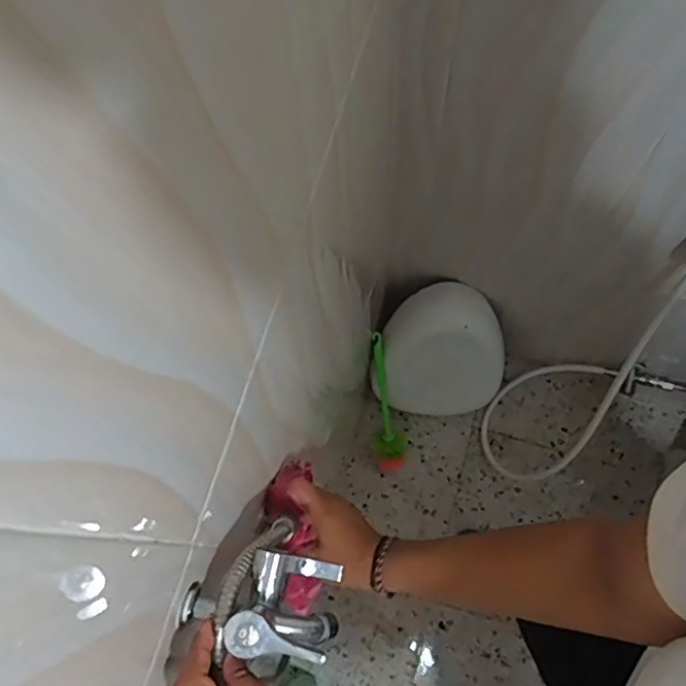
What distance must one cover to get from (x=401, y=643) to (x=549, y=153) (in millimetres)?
987

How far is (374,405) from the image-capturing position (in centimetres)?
140.3

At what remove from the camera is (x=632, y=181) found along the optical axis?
0.79m

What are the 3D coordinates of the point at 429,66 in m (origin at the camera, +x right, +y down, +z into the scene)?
(0.103, -0.320, 0.748)

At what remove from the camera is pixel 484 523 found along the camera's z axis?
4.333ft

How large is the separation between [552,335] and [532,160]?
516mm

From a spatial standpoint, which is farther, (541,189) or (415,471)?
(415,471)

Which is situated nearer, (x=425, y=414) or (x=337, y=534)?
(x=337, y=534)

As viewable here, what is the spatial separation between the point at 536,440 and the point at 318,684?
70.9 cm

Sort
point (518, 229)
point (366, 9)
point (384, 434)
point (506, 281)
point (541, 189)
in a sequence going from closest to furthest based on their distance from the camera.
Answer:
point (366, 9) → point (541, 189) → point (518, 229) → point (506, 281) → point (384, 434)

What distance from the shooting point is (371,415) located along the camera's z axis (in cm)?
140.6

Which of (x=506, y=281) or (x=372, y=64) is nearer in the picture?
(x=372, y=64)

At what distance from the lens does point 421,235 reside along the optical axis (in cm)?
108.8

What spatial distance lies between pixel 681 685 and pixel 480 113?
26.33 inches

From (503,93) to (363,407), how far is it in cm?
80.8

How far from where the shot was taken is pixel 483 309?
3.774ft

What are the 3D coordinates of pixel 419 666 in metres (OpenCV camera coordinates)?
(0.161, 0.678, 1.223)

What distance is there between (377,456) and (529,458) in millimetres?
349

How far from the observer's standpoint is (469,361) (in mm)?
1221

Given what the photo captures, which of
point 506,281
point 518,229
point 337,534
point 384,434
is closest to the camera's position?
point 337,534

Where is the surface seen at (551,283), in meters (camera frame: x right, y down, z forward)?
(0.380, -0.107, 1.110)

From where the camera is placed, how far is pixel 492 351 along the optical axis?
3.900 ft

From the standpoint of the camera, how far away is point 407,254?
1149 mm
